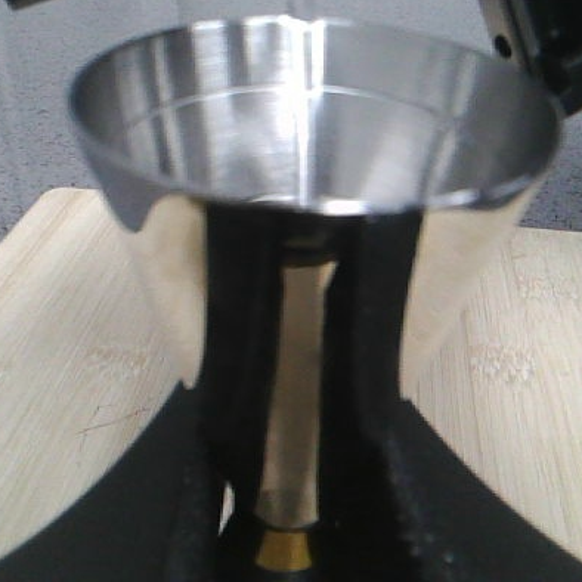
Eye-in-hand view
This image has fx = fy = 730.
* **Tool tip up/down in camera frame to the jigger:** up
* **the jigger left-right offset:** right by 0.2 cm
